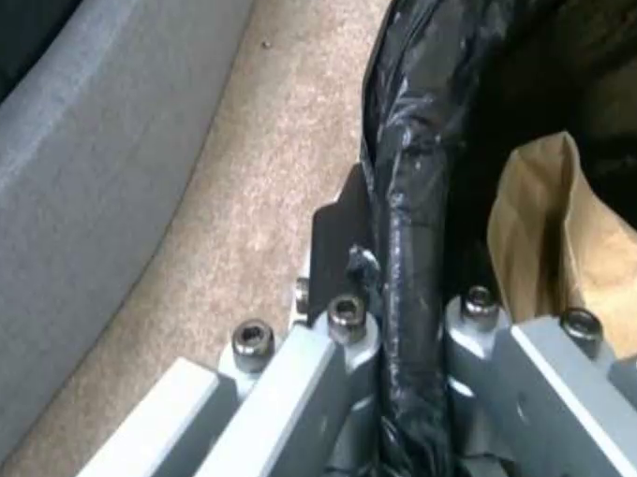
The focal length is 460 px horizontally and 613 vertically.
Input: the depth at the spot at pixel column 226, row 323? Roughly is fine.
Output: 19 inches.
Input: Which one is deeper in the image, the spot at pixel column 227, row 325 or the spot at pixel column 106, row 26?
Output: The spot at pixel column 227, row 325.
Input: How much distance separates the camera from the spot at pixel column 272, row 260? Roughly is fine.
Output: 19 inches.
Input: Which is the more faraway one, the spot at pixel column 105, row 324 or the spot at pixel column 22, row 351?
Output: The spot at pixel column 105, row 324.
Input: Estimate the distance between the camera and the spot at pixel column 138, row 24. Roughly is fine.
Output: 16 inches.
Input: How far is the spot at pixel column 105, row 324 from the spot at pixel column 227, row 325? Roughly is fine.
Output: 5 inches.
